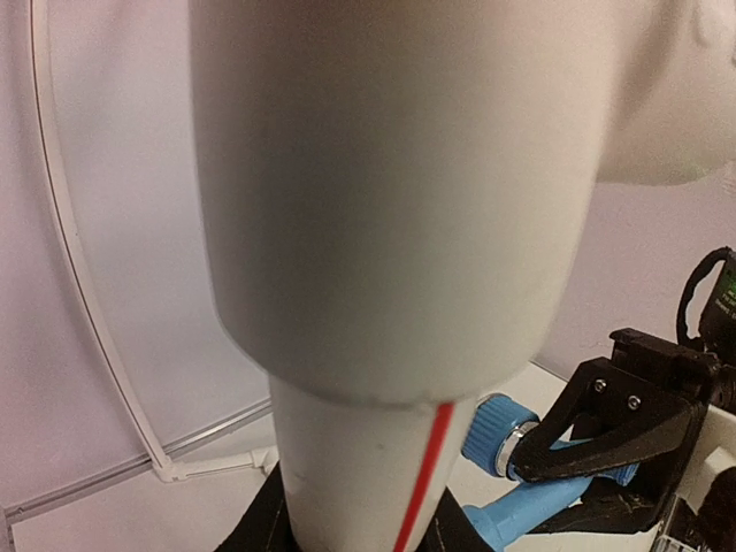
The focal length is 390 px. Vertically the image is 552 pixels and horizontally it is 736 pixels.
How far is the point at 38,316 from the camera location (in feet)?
1.347

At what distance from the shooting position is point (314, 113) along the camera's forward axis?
0.122 feet

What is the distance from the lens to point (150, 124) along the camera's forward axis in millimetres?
439

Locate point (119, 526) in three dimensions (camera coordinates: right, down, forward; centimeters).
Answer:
(-38.5, 41.2, 45.3)

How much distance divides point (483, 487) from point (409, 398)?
667 millimetres

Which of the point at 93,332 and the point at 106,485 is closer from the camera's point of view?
the point at 93,332

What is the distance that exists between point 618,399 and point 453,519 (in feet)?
0.411

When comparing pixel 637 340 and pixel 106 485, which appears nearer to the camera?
pixel 637 340

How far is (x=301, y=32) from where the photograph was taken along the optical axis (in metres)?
0.035

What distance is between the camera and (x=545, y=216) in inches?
1.70

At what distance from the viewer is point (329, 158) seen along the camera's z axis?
1.51 inches

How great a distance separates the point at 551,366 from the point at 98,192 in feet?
3.152

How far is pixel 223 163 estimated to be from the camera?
0.045 metres

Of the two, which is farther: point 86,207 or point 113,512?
point 113,512

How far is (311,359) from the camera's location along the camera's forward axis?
0.153ft

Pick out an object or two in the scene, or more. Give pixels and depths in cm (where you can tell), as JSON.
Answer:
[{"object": "blue ribbed knob", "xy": [497, 431]}, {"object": "pipe", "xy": [391, 230], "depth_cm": 4.0}]

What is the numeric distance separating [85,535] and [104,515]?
0.050 metres

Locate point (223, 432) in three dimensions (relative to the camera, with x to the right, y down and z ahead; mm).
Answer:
(-256, 311, 669)
